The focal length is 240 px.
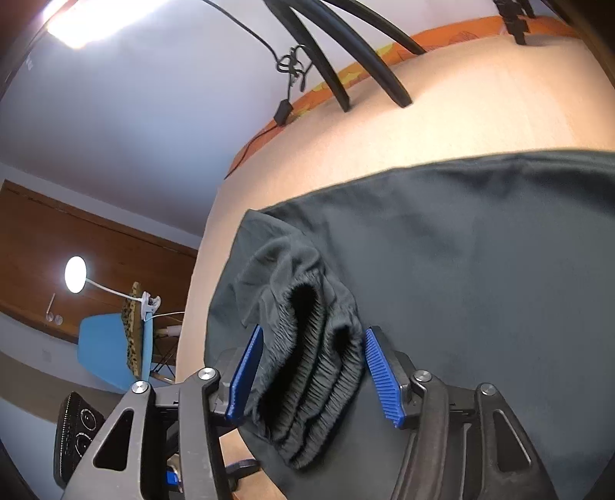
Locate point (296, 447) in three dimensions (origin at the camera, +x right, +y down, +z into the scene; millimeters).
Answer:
(-8, 113, 113)

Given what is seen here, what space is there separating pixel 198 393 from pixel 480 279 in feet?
0.396

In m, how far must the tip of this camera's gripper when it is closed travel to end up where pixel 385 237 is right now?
0.067

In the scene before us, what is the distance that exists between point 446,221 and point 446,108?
0.096m

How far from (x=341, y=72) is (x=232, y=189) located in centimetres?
28.3

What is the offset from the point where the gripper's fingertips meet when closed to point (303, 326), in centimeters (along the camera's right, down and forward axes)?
(-0.5, -0.1, 0.2)

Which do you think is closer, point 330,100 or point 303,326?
point 303,326

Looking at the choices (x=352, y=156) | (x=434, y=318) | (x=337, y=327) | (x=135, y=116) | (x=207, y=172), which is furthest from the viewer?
(x=207, y=172)

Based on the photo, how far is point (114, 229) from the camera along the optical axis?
3.594 ft

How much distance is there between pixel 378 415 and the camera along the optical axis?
100mm

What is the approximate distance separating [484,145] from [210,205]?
3.372 feet

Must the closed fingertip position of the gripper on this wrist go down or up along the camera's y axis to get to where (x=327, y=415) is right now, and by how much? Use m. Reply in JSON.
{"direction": "down", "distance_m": 0.050}

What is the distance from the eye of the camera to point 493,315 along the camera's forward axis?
0.076 metres

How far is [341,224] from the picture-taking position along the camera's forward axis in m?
0.159

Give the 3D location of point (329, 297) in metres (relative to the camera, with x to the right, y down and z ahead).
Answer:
(0.011, 0.019, 0.135)

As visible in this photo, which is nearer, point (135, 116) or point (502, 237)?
point (502, 237)

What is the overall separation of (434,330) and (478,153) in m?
0.103

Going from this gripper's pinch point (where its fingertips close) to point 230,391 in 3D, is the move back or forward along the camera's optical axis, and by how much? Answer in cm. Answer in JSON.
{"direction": "back", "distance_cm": 6.1}

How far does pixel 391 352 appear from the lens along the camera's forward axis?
0.296 feet

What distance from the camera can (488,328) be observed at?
0.076 m

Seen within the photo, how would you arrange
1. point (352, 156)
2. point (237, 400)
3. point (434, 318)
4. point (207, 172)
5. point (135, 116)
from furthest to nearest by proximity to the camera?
point (207, 172)
point (135, 116)
point (352, 156)
point (434, 318)
point (237, 400)

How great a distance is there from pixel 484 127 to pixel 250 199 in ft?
0.964

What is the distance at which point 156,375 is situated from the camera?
682 mm

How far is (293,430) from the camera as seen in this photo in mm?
118

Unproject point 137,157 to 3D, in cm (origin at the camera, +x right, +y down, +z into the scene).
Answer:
(-58.7, -36.2, 57.5)

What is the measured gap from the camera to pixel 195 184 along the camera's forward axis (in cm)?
75.0

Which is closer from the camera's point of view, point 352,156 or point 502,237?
point 502,237
